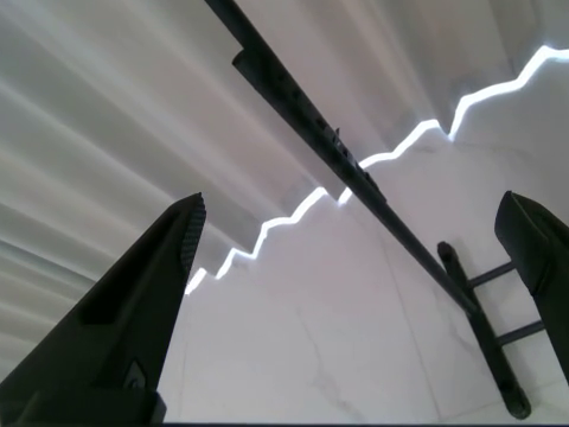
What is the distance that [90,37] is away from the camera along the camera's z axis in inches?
35.51

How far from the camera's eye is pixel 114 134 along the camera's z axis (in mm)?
1061

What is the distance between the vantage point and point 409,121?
114.0cm

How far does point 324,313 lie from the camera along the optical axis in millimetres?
1066

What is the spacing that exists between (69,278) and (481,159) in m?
1.415

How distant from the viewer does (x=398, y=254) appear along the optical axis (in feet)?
3.329

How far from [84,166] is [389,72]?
0.878 metres

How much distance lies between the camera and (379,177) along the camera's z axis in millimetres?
1201

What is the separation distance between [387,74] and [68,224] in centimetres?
105.8

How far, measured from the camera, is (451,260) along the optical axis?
892mm

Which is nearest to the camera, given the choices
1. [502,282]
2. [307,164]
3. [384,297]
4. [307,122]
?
[307,122]

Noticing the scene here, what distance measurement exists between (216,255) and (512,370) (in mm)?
999

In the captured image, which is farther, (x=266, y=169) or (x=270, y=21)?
(x=266, y=169)

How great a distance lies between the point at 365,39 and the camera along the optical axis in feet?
3.167

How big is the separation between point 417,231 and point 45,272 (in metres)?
1.251

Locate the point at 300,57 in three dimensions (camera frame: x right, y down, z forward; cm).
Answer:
(4.3, -39.9, 98.3)

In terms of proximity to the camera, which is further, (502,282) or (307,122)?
(502,282)

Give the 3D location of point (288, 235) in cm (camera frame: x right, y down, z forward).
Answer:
(1.7, 7.5, 132.7)

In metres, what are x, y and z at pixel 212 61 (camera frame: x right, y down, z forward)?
(-0.174, -0.375, 0.963)

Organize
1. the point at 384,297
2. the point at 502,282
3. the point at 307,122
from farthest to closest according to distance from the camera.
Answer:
the point at 384,297 → the point at 502,282 → the point at 307,122

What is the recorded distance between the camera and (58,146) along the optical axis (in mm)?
1059

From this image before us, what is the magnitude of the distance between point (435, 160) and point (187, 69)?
721mm

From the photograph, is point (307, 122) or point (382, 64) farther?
point (382, 64)
